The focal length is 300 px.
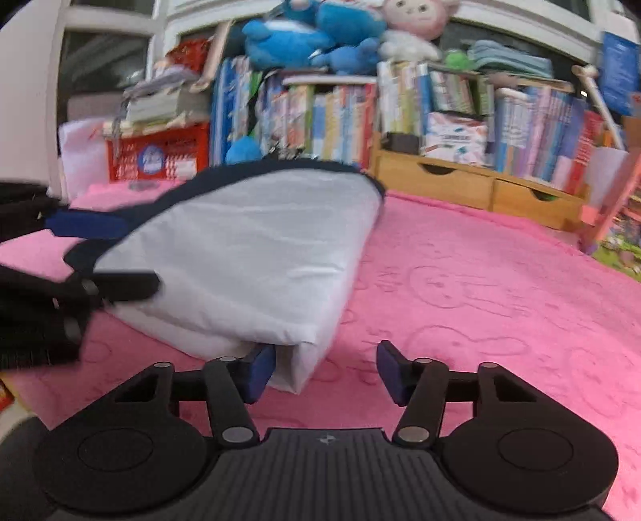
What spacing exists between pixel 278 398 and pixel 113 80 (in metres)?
1.003

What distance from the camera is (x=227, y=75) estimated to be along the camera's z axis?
521 millimetres

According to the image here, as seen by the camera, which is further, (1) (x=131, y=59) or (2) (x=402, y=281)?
(1) (x=131, y=59)

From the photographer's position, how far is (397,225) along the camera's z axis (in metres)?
0.412

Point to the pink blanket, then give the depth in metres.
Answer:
(481, 289), 0.262 metres

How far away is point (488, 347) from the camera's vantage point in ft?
0.620

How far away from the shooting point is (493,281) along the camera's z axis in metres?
0.278

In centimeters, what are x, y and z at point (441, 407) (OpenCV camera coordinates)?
(2.9, 3.3, 6.7)

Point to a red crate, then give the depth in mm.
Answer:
(161, 156), 618 mm

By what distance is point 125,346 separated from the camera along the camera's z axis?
162 mm

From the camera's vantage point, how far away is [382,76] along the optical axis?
0.529 metres

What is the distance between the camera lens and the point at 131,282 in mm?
119

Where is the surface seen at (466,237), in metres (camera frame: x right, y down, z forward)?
(0.198, -0.057, 0.394)

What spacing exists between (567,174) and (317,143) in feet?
1.871

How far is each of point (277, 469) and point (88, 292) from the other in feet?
0.335

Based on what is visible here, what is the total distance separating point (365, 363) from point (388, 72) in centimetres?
60.8

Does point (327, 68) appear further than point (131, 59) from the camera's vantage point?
No

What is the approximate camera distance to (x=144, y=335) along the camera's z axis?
0.174 metres

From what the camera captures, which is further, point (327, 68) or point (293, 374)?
point (327, 68)
